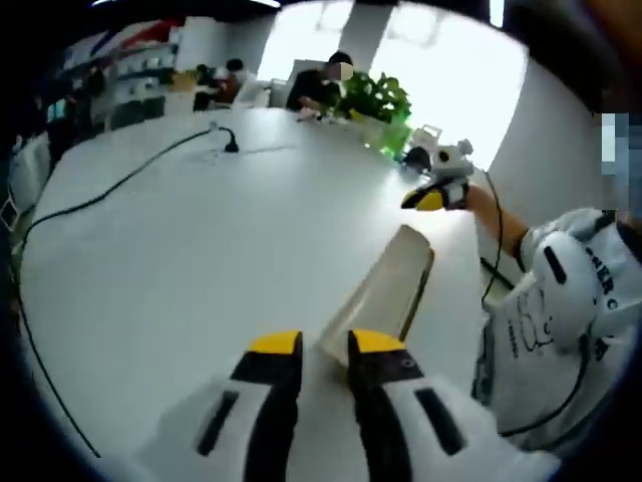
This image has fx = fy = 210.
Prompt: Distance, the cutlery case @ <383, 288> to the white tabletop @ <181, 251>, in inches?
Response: 9.0 in

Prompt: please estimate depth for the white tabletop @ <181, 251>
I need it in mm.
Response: 192 mm

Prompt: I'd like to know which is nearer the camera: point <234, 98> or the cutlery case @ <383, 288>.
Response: the cutlery case @ <383, 288>

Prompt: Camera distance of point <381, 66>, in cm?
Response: 194.3 cm

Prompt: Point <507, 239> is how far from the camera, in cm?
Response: 32.0 cm

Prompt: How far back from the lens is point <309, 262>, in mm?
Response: 243 mm

